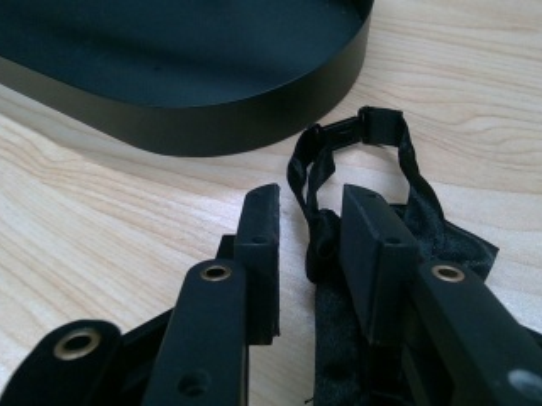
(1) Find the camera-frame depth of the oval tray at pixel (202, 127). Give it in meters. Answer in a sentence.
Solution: The oval tray at pixel (202, 127) appears at a camera distance of 0.140 meters.
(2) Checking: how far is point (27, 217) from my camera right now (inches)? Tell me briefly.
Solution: Point (27, 217) sits 5.9 inches from the camera.
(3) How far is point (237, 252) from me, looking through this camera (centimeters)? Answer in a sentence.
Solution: In this image, the depth of point (237, 252) is roughly 7.6 centimeters.
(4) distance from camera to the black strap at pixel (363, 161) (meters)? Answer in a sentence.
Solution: The range from the camera to the black strap at pixel (363, 161) is 0.150 meters.
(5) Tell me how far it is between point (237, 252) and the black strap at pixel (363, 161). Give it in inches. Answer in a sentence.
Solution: The distance separating point (237, 252) and the black strap at pixel (363, 161) is roughly 3.6 inches.
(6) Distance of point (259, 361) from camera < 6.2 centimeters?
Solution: no
